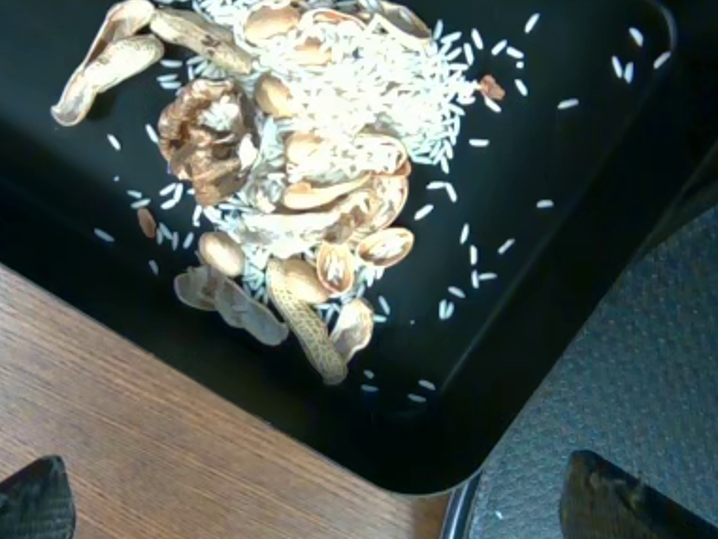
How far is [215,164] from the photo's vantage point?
190 mm

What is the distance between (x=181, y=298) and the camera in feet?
0.713

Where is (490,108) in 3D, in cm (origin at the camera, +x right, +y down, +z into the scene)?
(4.5, -5.6, 21.5)

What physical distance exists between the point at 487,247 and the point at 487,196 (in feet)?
0.060

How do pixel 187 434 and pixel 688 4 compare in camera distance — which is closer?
pixel 688 4

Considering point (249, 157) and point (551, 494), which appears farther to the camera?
point (551, 494)

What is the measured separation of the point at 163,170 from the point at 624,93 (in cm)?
16.3

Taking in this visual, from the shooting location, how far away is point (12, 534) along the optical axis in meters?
0.074

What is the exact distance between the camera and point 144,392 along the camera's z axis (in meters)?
0.230

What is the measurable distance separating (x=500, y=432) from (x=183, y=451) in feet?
0.397

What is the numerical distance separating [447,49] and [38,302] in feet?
0.576

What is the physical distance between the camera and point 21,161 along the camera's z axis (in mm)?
213

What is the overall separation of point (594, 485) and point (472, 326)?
14.1 centimetres

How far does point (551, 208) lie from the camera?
22.1cm

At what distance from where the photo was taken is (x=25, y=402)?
230mm

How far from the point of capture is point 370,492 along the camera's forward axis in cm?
23.9

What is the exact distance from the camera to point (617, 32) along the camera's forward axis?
0.212 meters

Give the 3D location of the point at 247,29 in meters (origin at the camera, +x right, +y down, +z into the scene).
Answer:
(-0.038, -0.081, 0.205)

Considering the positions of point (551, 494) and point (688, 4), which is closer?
point (688, 4)

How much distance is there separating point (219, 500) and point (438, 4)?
201 mm

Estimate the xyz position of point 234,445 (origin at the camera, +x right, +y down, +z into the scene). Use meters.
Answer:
(-0.049, 0.069, 0.235)
